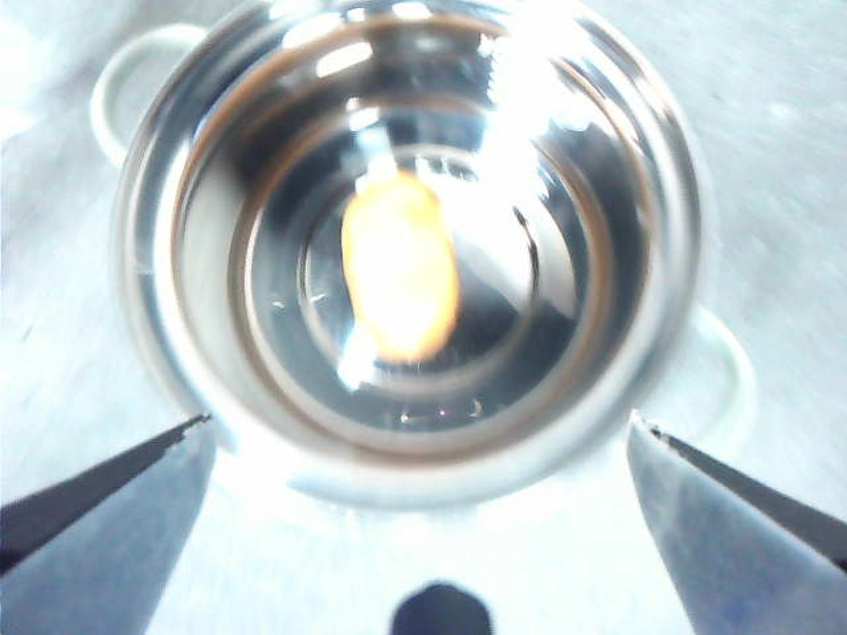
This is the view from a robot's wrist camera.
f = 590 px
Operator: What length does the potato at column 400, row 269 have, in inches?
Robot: Around 3.4 in.
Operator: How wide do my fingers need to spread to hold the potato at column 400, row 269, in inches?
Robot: Around 2.0 in.
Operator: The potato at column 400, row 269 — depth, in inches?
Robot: Around 10.2 in.
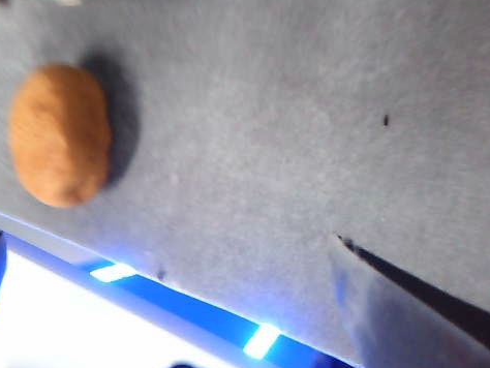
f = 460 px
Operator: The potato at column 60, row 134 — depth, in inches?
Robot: Around 11.1 in.
